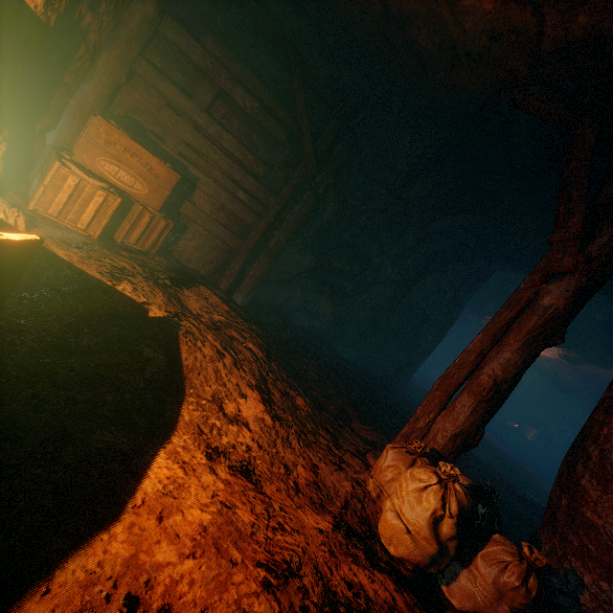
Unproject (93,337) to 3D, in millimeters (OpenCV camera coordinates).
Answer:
(-1547, 226, 2225)

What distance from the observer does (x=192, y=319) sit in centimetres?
327

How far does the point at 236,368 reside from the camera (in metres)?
3.05

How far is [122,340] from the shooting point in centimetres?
234

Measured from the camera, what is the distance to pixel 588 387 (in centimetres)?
1600

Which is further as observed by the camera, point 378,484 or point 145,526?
point 378,484

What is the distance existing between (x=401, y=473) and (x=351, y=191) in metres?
5.60

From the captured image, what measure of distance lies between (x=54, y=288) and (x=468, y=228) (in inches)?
314

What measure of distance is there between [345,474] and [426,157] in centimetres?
565

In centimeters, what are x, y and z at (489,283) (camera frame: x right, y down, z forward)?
(720, -92, 1203)

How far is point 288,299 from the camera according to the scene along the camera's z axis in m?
7.53

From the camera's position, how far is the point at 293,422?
9.83ft

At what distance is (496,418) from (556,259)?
24.0m

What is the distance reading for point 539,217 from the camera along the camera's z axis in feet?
18.0

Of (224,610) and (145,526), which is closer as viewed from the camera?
(224,610)

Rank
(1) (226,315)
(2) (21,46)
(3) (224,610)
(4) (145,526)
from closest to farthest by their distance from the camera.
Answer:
(3) (224,610) < (4) (145,526) < (2) (21,46) < (1) (226,315)

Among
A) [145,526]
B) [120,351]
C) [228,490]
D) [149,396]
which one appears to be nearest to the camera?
[145,526]

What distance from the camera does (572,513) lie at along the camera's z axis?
251cm

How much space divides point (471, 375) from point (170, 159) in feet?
17.6

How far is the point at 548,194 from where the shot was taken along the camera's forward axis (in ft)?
15.8

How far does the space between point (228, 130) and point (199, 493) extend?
5544mm

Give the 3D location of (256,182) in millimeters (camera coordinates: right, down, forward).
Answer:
(-916, -2259, 5582)

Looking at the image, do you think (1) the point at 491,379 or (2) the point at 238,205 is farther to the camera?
(2) the point at 238,205
